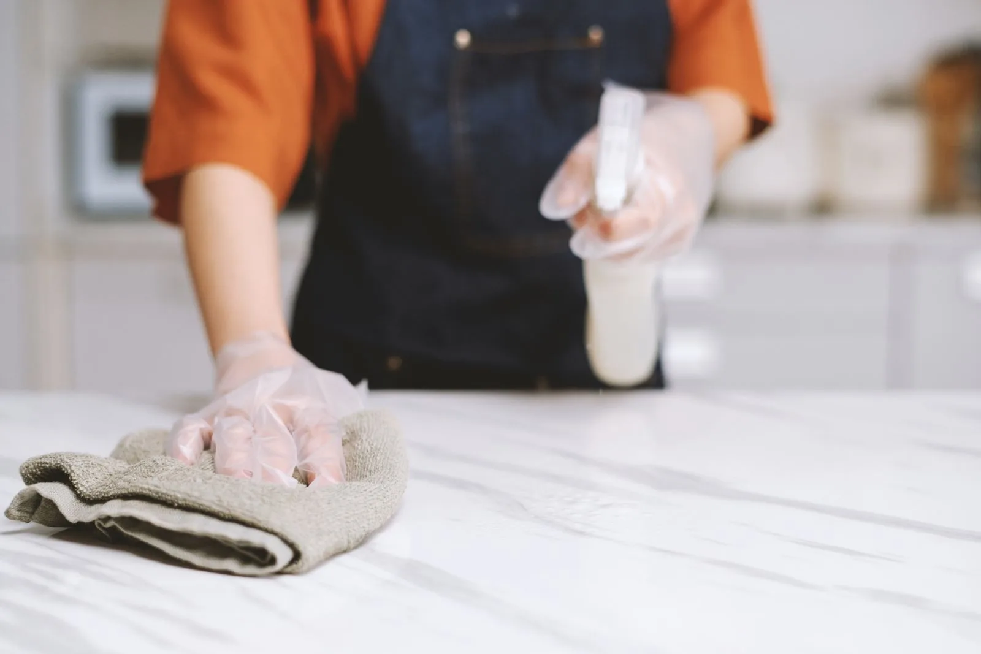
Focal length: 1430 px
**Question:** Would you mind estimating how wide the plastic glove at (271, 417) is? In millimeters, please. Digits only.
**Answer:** 118

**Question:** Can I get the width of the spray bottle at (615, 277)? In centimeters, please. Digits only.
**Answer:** 5.4

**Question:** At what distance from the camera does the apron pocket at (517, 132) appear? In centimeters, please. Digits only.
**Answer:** 125.2

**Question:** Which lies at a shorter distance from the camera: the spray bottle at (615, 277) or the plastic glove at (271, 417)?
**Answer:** plastic glove

